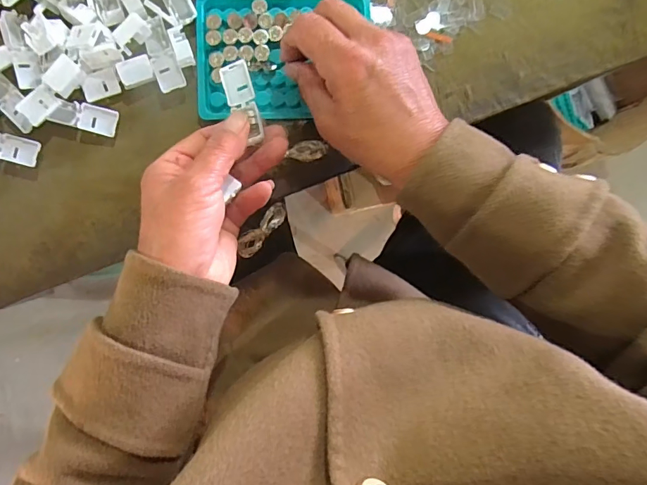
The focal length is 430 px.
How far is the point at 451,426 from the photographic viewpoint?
202mm

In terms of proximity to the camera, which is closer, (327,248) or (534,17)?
(534,17)

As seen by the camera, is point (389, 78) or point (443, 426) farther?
point (389, 78)

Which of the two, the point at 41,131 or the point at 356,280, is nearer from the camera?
the point at 41,131

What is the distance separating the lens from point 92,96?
11.63 inches

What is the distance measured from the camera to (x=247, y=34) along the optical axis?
0.313 m

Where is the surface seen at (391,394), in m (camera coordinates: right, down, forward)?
(0.033, 0.078, 0.224)

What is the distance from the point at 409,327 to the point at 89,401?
0.182 m

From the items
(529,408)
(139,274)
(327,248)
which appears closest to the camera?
(529,408)

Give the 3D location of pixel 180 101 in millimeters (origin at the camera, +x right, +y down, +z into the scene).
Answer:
(-110, -108, 314)

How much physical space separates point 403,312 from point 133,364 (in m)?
0.154

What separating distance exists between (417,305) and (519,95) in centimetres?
19.9

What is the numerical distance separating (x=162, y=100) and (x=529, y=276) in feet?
0.920

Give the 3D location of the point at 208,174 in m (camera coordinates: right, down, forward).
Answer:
(-0.070, -0.040, 0.247)

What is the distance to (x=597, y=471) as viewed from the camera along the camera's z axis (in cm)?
16.7

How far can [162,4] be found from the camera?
0.984 feet

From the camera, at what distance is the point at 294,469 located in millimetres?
189

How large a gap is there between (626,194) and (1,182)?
1272 mm

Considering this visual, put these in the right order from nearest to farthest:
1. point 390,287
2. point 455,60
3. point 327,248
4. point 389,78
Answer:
1. point 389,78
2. point 455,60
3. point 390,287
4. point 327,248

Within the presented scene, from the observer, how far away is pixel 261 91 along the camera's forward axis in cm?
32.1

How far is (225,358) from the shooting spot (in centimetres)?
36.0

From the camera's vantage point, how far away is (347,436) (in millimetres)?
203

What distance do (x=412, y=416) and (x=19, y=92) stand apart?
1.108 feet
